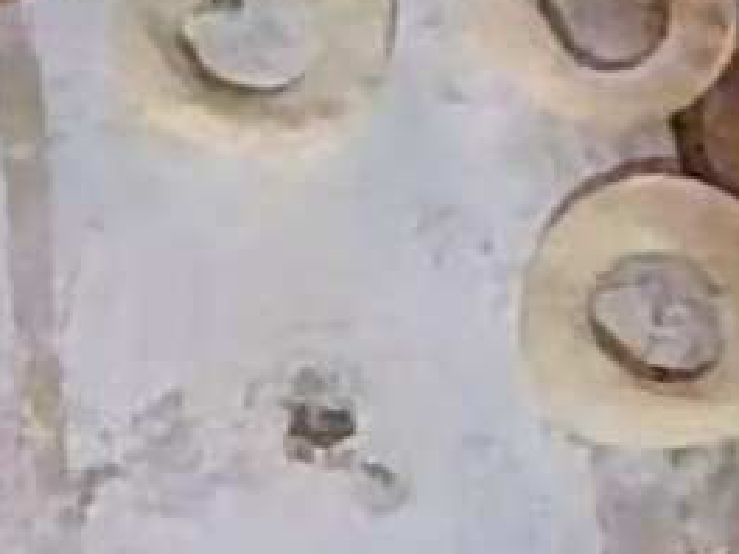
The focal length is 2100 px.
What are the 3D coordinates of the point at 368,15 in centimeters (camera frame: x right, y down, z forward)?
(0.0, -7.6, 60.8)

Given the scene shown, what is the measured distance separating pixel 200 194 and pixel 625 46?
130mm

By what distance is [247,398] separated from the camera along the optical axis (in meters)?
0.571

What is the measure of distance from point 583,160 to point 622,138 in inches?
0.52

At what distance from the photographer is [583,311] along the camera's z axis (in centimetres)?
58.1

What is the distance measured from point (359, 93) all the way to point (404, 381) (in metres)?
0.086

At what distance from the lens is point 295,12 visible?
61.0 centimetres

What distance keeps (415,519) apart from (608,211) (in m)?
0.103

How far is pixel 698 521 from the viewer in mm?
567

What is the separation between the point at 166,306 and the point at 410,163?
0.261 feet

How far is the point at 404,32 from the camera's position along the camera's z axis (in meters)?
0.608

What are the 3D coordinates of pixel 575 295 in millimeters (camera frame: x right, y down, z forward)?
(57, 5, 582)

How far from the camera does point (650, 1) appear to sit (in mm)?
611

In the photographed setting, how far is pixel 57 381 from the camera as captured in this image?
57.3 cm

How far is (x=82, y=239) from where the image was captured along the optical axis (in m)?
0.586

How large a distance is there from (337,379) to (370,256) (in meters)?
0.036

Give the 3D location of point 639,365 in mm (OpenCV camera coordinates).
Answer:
(73, 24, 576)

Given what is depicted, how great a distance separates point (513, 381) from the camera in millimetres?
573
